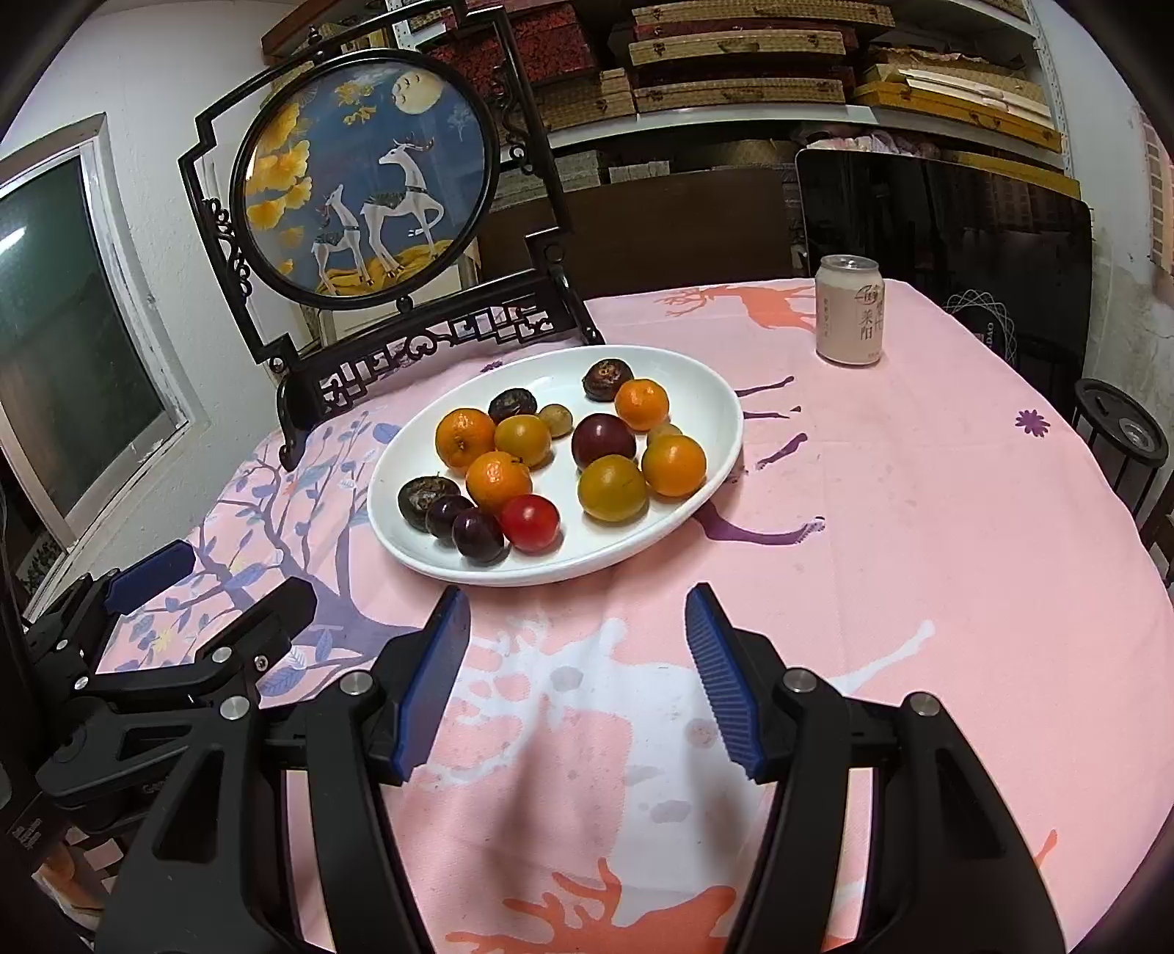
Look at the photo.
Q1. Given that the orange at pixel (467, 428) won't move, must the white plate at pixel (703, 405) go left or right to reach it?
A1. left

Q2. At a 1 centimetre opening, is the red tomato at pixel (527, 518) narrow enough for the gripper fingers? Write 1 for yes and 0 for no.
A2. 0

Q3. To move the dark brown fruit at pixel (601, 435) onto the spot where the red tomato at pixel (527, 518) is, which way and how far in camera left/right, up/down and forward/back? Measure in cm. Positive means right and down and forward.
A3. [-4.0, 4.7, -3.5]

